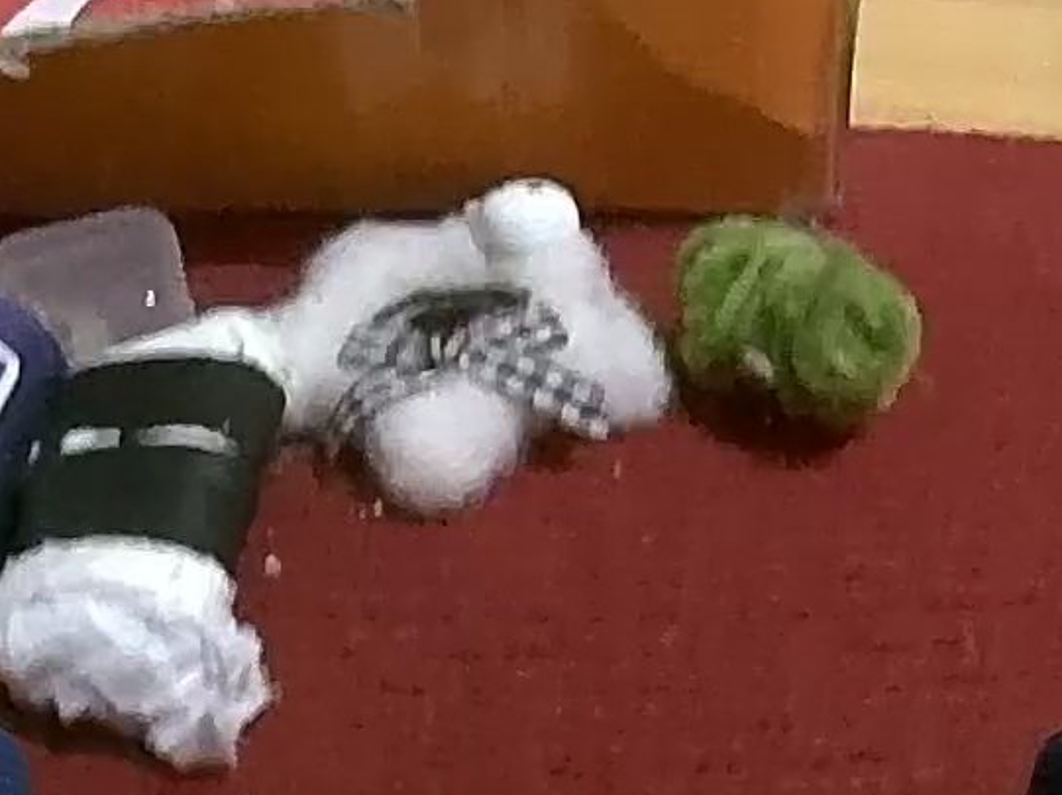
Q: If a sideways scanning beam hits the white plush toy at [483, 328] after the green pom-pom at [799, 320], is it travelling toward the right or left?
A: Left
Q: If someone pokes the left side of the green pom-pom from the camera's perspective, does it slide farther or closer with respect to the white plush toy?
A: Farther
